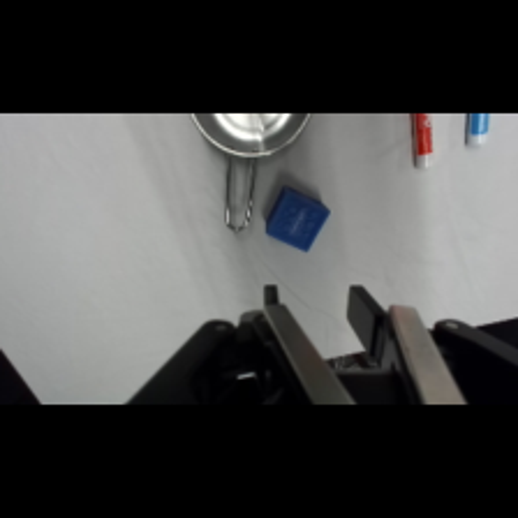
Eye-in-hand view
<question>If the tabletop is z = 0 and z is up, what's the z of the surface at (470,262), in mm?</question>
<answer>0</answer>
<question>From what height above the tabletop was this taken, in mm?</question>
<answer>369</answer>
